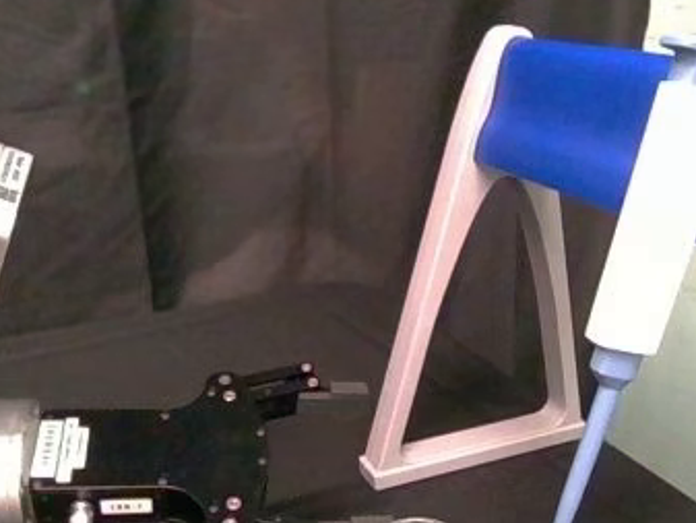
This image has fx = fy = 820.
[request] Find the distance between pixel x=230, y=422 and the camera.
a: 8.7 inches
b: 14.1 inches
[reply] b
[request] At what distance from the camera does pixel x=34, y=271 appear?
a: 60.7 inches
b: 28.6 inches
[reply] b
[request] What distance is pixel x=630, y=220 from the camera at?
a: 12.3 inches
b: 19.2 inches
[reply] a
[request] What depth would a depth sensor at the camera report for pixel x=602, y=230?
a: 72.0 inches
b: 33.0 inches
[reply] b
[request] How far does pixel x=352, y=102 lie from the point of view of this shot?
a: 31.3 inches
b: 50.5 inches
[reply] a
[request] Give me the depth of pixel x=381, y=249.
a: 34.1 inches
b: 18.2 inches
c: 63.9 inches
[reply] a
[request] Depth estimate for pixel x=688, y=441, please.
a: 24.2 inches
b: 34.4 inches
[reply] b
